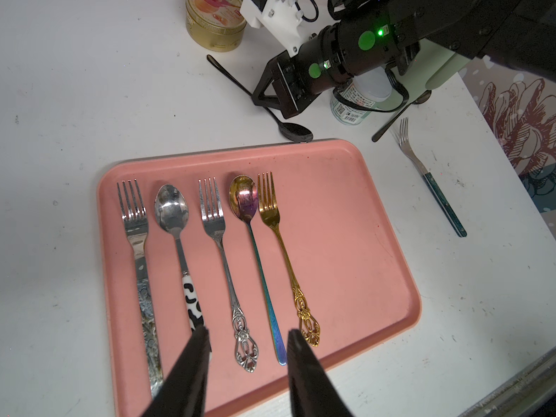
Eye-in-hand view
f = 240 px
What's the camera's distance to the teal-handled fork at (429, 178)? 45.8 cm.
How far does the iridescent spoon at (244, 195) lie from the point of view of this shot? 29.4 cm.
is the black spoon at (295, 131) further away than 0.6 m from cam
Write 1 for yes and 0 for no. 0
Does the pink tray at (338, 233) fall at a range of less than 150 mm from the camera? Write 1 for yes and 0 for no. 0
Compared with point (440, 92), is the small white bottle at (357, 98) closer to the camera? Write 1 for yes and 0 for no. 1
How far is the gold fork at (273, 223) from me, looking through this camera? 31.8 cm.
